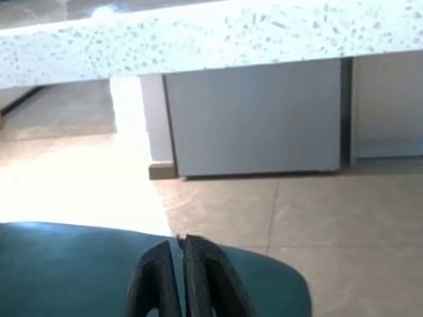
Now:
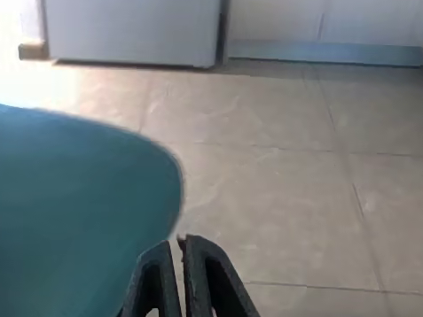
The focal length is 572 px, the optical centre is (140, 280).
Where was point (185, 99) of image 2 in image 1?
[313, 203]
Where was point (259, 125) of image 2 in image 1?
[393, 223]
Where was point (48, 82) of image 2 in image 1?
[178, 198]
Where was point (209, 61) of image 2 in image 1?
[336, 164]
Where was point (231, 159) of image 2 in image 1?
[365, 260]
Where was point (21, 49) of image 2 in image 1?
[151, 169]
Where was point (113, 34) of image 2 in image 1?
[239, 149]
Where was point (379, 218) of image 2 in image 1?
out of view
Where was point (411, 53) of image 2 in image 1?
out of view
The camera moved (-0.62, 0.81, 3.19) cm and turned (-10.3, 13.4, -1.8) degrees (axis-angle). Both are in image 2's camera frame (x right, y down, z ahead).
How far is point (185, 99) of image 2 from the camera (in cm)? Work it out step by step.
Same point in image 1: (313, 203)
Lens distortion: small
Without the rotation = (313, 203) rotated by (10.3, -13.4, 1.8) degrees = (182, 103)
Shift in y = 103 − 99 = 4 px, too small to triangulate
Depth by eye ≈ 190.0 cm
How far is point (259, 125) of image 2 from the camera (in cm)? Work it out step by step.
Same point in image 1: (393, 223)
Lens distortion: small
Without the rotation = (393, 223) rotated by (10.3, -13.4, 1.8) degrees = (254, 130)
Shift in x = 254 − 259 = -5 px, too small to triangulate
Depth by eye ≈ 176.7 cm
